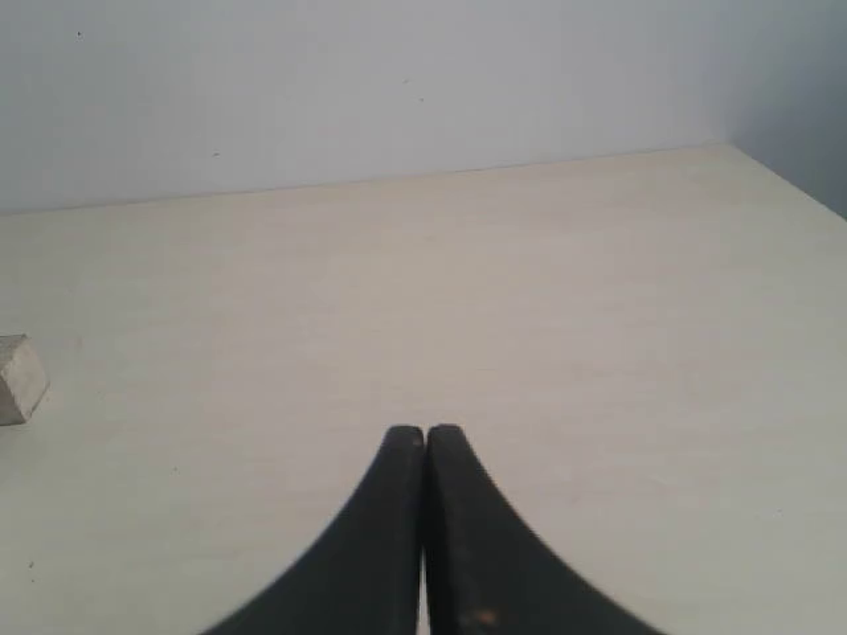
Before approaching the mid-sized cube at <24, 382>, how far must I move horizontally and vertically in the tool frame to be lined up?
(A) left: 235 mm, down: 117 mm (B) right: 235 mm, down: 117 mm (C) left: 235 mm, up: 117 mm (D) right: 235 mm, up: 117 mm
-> A
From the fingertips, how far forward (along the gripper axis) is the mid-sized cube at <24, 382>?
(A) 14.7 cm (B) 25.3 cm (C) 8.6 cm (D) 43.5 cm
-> B
